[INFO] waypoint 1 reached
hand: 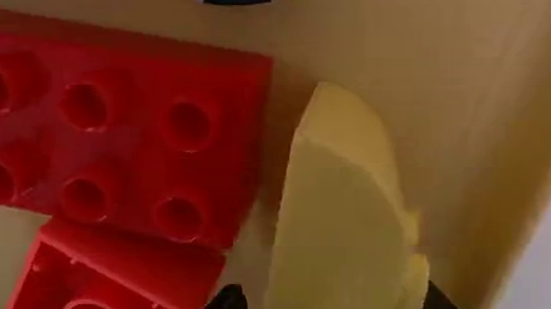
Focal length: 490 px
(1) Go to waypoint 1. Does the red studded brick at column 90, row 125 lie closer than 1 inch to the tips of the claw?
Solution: no
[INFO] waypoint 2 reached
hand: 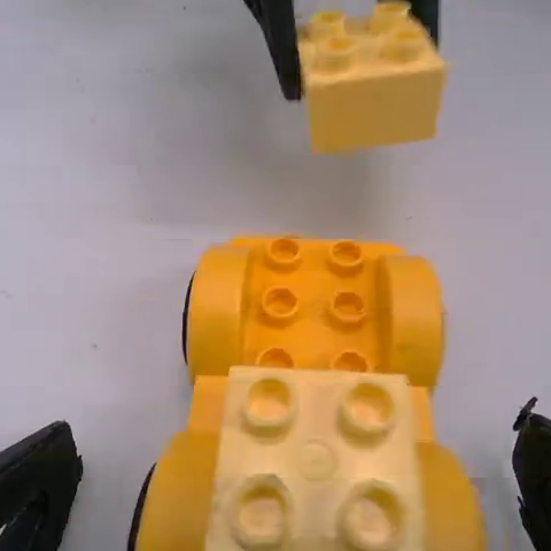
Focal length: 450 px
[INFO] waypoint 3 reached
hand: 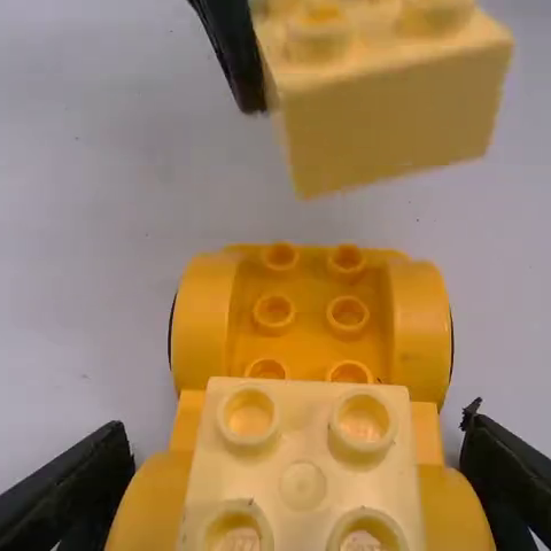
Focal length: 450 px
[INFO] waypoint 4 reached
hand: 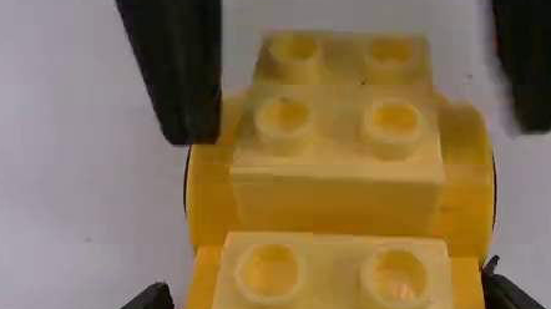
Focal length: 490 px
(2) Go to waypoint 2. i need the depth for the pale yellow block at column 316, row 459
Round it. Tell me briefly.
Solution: 3 inches, roughly.
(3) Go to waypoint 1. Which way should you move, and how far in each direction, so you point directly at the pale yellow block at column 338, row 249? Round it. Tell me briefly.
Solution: Move the gripper 0 inches right and 1 inch up.
